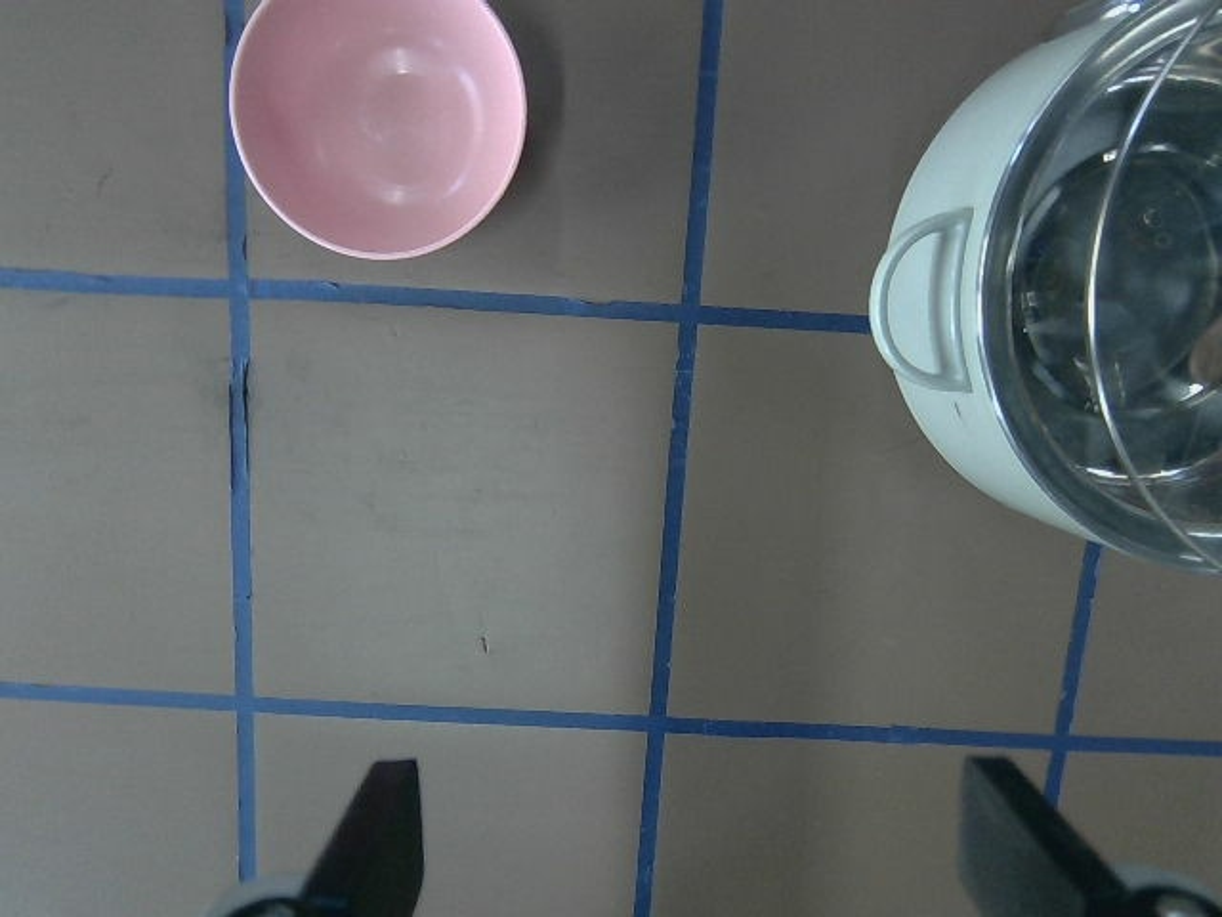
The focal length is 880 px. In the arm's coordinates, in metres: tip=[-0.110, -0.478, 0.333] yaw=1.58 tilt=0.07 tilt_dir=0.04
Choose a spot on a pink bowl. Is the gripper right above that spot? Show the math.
Pink bowl: at (379, 109)
Going straight down, the gripper lands at: (637, 459)
Offset right in the picture ≈ -0.128 m
Offset up in the picture ≈ 0.183 m
Picture right, in the arm's axes = (cos(yaw), sin(yaw)) = (cos(1.58), sin(1.58)) = (-0.009, 1.000)
Picture up, in the arm's axes = (-sin(yaw), cos(yaw)) = (-1.000, -0.009)
Move = offset right × picture right + offset up × picture up = -0.128 × (-0.009, 1.000) + 0.183 × (-1.000, -0.009) = (-0.182, -0.130) m
Goal = tip + move = (-0.110, -0.478) + (-0.182, -0.130) = (-0.292, -0.608) m
Distance to move = √((-0.182)² + (-0.130)²) = 0.224 m
Lined up (within 0.02 m)? 0.224 ≥ 0.02, so no
